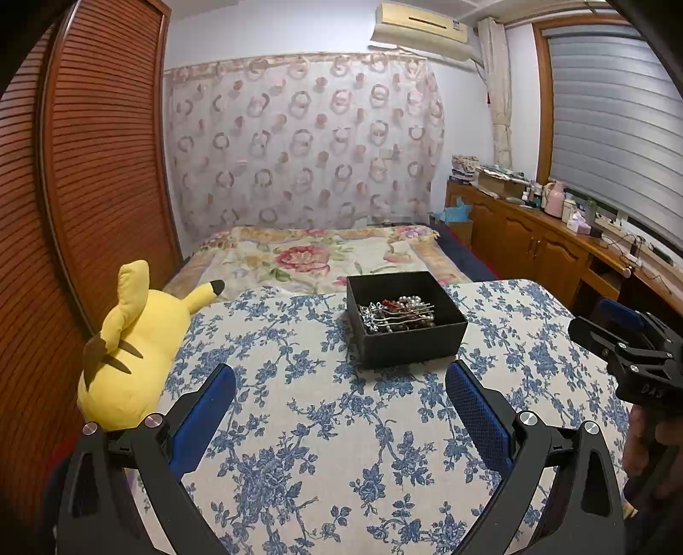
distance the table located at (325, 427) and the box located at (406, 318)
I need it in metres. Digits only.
0.18
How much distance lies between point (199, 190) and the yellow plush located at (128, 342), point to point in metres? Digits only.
1.84
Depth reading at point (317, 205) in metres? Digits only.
2.11
